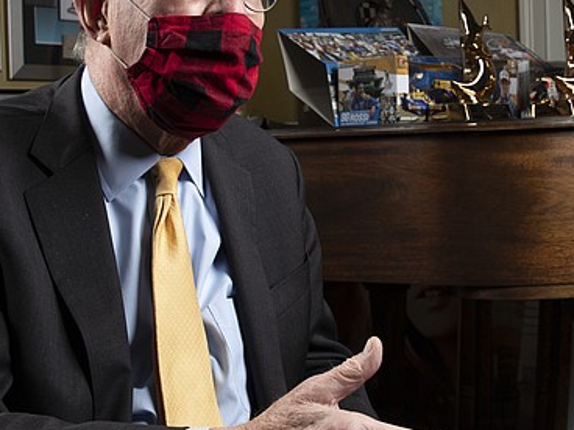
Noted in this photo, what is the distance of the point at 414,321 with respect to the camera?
385cm

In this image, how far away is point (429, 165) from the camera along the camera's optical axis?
2.13 m

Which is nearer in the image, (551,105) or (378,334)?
(551,105)

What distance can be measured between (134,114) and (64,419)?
38 cm

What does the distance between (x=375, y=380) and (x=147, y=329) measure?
2.52 meters

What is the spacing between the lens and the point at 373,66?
2.46 meters

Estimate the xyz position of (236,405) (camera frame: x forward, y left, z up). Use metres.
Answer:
(1.39, 0.06, -0.23)

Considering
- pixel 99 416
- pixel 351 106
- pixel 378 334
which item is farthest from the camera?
pixel 378 334

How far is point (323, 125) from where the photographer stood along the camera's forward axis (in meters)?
2.56

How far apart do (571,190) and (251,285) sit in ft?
2.77

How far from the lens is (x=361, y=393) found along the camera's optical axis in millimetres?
1532

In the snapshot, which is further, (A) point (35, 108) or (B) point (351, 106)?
(B) point (351, 106)

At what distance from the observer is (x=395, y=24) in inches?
150

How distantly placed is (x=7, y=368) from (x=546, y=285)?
44.9 inches

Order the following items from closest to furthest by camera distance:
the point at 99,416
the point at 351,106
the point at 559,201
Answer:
the point at 99,416 < the point at 559,201 < the point at 351,106

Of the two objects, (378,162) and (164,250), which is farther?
(378,162)

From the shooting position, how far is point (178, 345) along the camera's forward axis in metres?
1.31

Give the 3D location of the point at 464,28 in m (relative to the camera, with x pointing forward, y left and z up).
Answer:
(2.44, -0.38, 0.40)

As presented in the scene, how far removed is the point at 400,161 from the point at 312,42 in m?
0.50

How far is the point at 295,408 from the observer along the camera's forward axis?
41.0 inches

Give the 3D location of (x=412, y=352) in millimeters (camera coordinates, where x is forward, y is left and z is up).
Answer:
(3796, -419, -461)

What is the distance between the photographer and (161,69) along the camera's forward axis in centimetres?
137

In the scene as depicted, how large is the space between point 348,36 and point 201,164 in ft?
3.93
